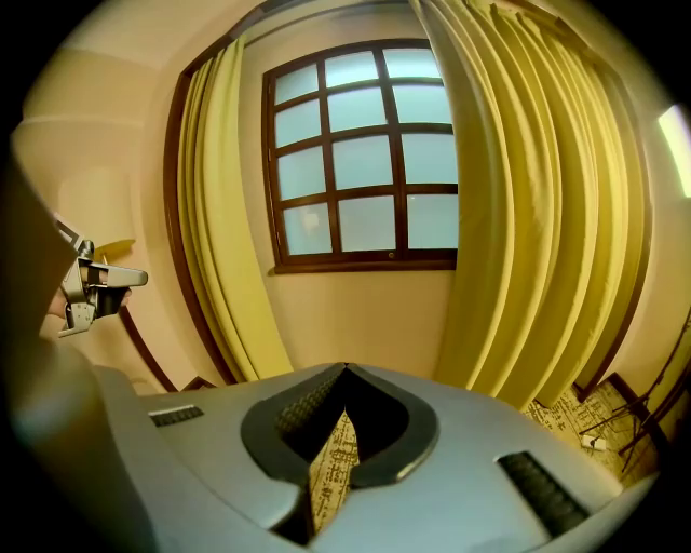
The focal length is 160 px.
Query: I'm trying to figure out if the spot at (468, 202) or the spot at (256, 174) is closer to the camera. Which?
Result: The spot at (468, 202)
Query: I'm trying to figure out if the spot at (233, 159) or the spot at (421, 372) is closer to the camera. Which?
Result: The spot at (233, 159)
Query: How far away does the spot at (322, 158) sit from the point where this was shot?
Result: 59.0 centimeters
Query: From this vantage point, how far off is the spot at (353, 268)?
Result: 67.9 centimeters
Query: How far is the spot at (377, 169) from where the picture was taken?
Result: 56.2 centimeters
